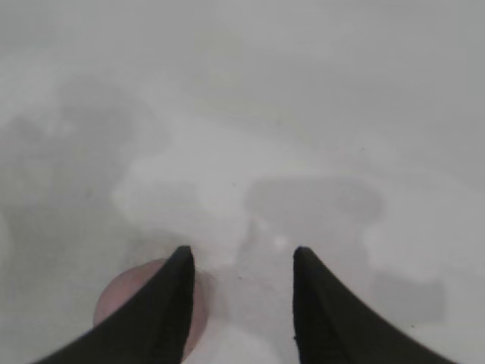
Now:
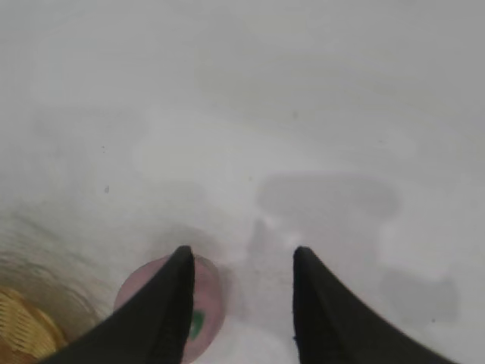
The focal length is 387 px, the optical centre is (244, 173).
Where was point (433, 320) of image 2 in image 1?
[414, 324]
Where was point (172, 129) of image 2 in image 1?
[155, 133]
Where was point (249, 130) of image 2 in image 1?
[234, 134]
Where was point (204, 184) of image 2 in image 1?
[188, 189]
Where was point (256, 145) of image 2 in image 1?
[240, 150]
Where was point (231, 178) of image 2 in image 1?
[215, 183]
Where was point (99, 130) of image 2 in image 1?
[81, 134]
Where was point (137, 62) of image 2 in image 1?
[120, 65]
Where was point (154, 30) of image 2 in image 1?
[137, 33]
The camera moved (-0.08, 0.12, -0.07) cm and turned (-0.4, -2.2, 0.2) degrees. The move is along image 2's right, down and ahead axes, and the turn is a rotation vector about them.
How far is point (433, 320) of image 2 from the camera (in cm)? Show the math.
Same point in image 1: (414, 324)
Lens distortion: small
Corrected for the turn = (414, 324) rotated by (0.4, 2.2, -0.2) degrees = (432, 323)
Parallax in y = 323 - 320 = 3 px, too small to triangulate
Estimated depth ≈ 22.8 cm
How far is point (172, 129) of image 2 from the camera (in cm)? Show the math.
Same point in image 1: (155, 133)
Lens distortion: small
Corrected for the turn = (155, 133) rotated by (0.4, 2.2, -0.2) degrees = (170, 131)
Parallax in x = 170 - 172 = -2 px, too small to triangulate
Estimated depth ≈ 28.1 cm
